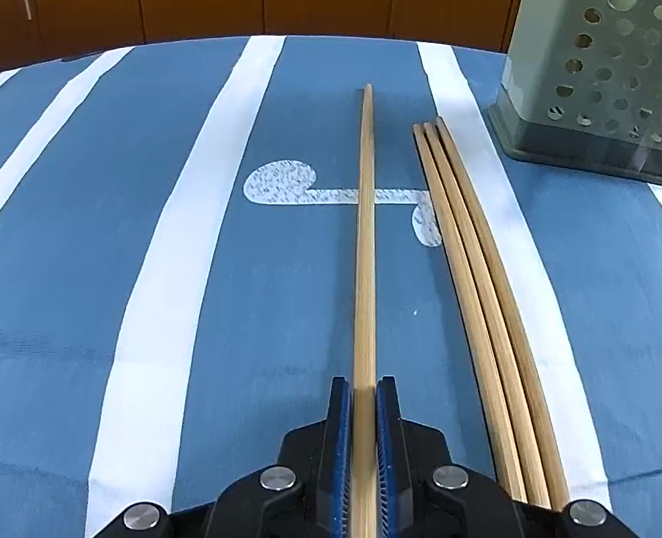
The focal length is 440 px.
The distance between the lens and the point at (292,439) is 9.4 cm.
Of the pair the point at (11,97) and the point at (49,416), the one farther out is the point at (11,97).
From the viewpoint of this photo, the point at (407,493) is 7.2 cm away.
